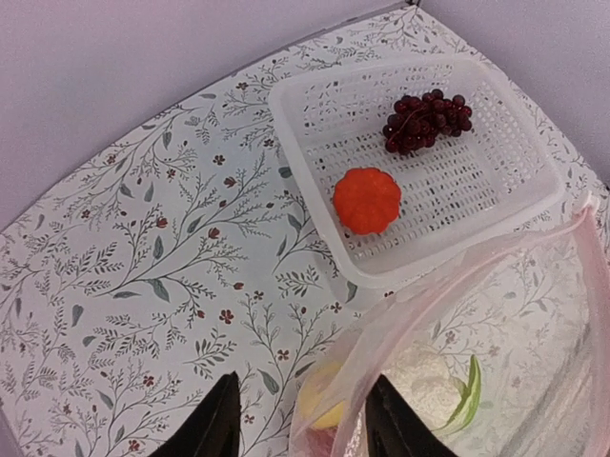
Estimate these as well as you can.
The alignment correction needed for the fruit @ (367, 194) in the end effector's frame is 7.1 cm to the right and 3.5 cm down.
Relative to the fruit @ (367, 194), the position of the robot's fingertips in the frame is lower.
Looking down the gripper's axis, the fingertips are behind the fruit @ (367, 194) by 27.1 cm.
